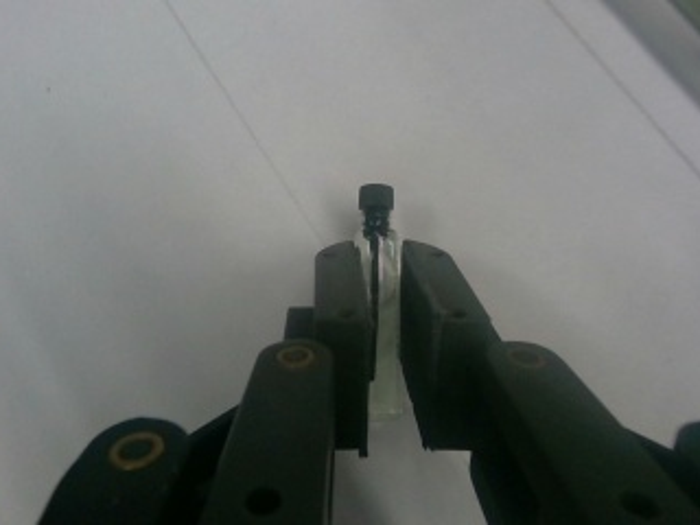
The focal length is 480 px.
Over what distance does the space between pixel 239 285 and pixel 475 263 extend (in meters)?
0.06

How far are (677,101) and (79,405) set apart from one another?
178 mm

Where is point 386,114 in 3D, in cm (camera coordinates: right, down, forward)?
(1.0, -4.1, 13.3)

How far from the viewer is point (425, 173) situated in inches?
5.09

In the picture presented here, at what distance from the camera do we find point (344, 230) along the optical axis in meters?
0.13

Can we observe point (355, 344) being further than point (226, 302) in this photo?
No

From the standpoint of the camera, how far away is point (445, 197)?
0.13 meters

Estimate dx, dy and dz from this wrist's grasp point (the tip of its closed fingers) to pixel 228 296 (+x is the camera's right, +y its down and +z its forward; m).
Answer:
(-0.037, 0.003, 0.012)

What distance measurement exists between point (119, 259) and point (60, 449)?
51mm

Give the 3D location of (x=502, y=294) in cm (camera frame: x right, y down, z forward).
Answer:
(3.9, 0.8, 12.3)

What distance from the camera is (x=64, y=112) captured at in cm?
13.6

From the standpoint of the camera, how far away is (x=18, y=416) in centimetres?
12.0

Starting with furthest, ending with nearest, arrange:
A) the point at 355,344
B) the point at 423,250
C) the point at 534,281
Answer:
the point at 534,281 → the point at 423,250 → the point at 355,344

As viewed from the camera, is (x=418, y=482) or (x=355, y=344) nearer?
(x=355, y=344)

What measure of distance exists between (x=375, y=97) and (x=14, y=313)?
0.12m

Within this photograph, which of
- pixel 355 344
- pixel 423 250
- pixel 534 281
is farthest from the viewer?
pixel 534 281

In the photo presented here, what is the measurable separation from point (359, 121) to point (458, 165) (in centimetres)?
3.0

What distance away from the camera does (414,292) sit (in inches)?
3.37

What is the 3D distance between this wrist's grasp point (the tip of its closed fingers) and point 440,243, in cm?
2.5

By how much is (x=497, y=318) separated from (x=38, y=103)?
5.67 inches

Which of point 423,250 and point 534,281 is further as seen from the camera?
point 534,281

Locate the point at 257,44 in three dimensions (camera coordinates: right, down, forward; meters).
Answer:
(-0.027, -0.064, 0.138)

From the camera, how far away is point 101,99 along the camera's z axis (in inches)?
5.37

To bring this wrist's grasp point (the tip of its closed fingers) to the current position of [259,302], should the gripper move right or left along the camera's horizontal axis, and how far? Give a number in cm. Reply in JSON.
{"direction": "left", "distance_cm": 2.9}

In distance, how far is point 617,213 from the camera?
0.411 feet

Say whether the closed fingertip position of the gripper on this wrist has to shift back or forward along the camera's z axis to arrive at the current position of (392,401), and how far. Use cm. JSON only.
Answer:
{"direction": "back", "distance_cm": 1.9}

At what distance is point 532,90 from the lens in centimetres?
13.3
